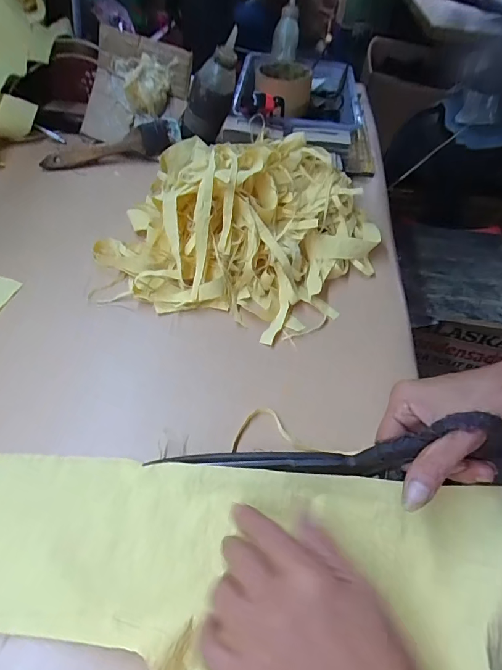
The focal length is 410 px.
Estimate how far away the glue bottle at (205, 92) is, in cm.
50.2
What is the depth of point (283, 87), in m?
0.593
